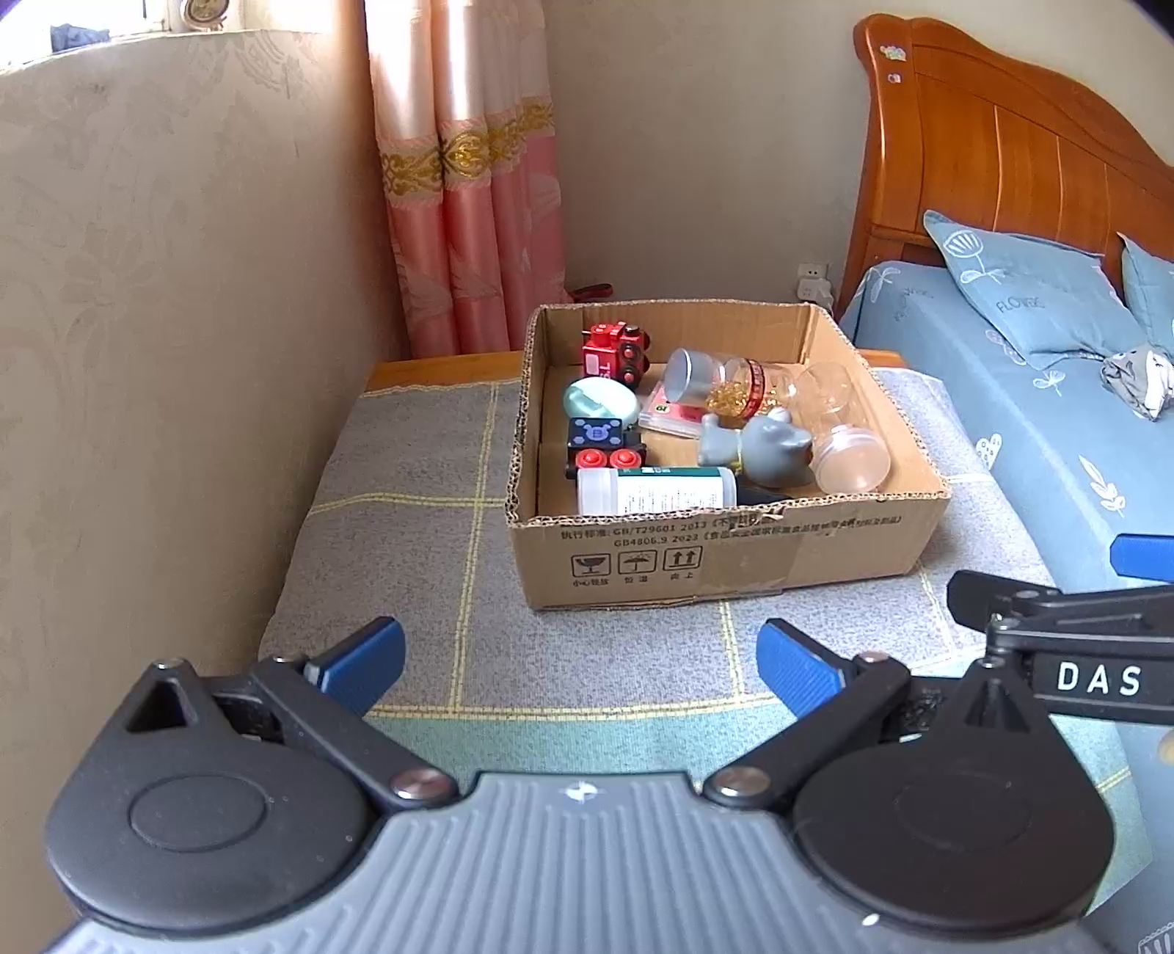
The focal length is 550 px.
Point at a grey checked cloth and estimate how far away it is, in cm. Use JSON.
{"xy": [412, 470], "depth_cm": 39.3}
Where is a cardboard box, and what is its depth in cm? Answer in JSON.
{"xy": [723, 558], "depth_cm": 28.7}
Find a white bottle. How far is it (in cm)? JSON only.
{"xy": [654, 490], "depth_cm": 27.9}
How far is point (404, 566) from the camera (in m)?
0.339
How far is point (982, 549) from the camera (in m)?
0.331
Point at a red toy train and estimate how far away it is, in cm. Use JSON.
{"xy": [617, 351], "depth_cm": 41.9}
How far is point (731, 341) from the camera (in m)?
0.466
